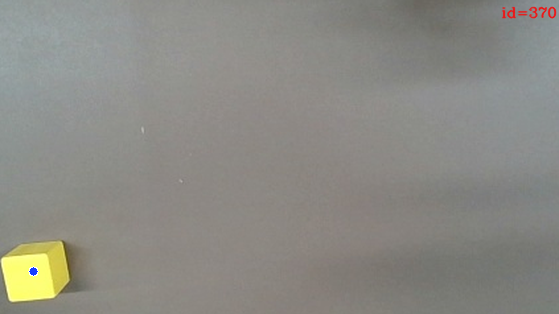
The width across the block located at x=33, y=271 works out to 6.4 centimetres.
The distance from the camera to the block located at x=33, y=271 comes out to 51.9 centimetres.
